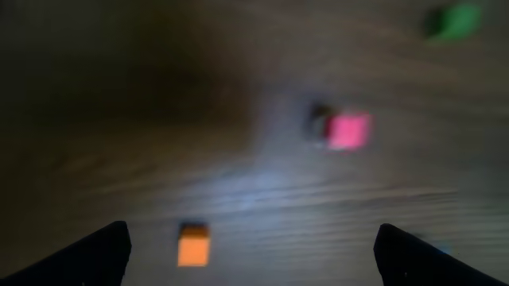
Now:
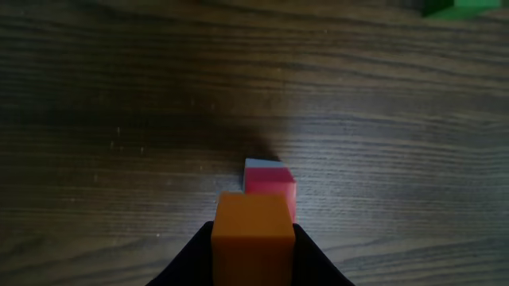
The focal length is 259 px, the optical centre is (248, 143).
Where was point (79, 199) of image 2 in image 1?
[193, 136]
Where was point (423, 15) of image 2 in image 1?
[426, 37]
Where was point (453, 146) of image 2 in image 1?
[444, 123]
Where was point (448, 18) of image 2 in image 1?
[442, 41]
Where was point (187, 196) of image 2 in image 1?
[271, 141]
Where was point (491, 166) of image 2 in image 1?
[466, 139]
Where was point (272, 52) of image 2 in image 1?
[338, 48]
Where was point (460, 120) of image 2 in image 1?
[448, 106]
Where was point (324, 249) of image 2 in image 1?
[360, 190]
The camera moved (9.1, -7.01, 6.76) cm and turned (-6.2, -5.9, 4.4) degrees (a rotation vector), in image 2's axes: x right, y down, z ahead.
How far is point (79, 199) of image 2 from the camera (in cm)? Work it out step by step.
Same point in image 1: (193, 136)
Lens distortion: small
With the camera's turn undone = (193, 136) rotated by (6.2, 5.9, -4.4) degrees = (219, 111)
Parallax in x = 219 - 79 = 140 px
Pixels from centre = 219 - 248 = -29 px
Depth = (focal length * move right - pixels from centre * move ahead) / parallax = (259 * 9.1 - (-29) * 6.76) / 140 = (2356.9 - (-196.04)) / 140 = 2552.94 / 140 = 18.2 cm
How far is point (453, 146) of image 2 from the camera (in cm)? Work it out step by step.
Same point in image 1: (444, 123)
Lens distortion: small
With the camera's turn undone = (444, 123) rotated by (6.2, 5.9, -4.4) degrees = (490, 73)
Parallax in y = 73 - 146 = -73 px
Pixels from centre = 73 - 143 = -70 px
Depth = (focal length * move down - pixels from centre * move ahead) / parallax = (259 * (-7.01) - (-70) * 6.76) / (-73) = (-1815.59 - (-473.2)) / (-73) = -1342.39 / (-73) = 18.4 cm
